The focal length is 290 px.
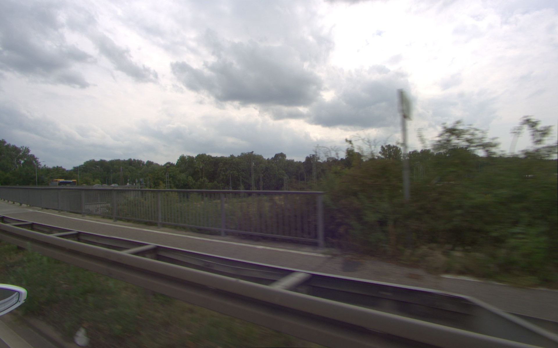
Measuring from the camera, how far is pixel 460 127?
5.08 m

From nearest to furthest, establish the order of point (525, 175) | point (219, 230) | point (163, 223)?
point (525, 175) < point (219, 230) < point (163, 223)

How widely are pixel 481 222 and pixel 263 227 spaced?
378 cm

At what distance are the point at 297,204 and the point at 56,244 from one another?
3.89 m

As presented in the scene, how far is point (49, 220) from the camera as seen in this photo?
9562mm

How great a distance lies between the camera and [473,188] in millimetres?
4597

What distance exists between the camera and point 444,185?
5009 millimetres

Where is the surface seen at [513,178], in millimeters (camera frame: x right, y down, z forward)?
(3669, -9, 4463)

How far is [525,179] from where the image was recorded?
14.3 feet

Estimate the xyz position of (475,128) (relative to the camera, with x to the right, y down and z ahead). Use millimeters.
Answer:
(3673, -914, 5348)

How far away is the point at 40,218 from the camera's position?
400 inches

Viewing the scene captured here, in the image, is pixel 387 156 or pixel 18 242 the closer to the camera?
pixel 18 242

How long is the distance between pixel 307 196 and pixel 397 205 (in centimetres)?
151

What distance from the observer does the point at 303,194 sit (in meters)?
5.18

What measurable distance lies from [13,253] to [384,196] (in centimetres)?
698

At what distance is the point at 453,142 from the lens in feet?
16.9

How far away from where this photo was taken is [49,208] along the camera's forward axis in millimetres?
12881

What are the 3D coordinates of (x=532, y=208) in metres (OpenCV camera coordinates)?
(3.46, 0.38, 3.89)

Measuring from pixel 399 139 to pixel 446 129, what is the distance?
5882 mm

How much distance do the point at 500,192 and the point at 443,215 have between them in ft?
2.83

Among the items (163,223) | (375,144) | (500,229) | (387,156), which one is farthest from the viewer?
(387,156)

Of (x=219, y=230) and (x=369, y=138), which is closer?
(x=219, y=230)

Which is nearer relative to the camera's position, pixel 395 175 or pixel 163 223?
pixel 395 175
